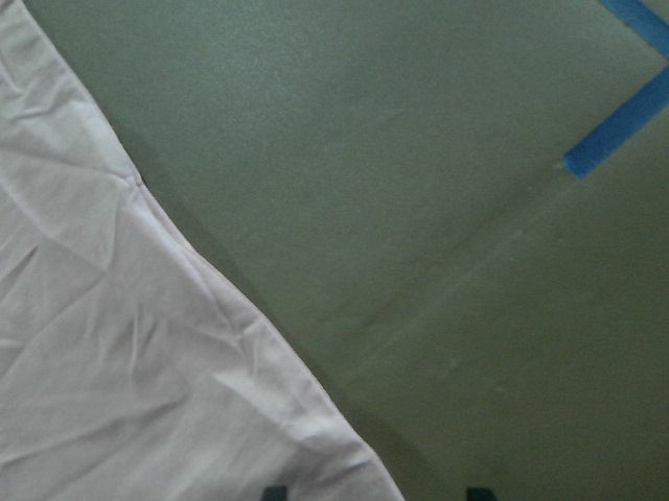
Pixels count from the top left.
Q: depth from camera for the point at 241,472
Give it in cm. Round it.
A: 16 cm
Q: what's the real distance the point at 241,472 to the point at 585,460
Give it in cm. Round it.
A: 11 cm
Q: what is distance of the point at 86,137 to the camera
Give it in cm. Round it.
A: 19 cm
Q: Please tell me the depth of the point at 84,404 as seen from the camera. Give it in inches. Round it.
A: 7 in
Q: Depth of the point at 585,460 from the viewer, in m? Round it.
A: 0.15 m
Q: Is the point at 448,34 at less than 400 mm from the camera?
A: yes
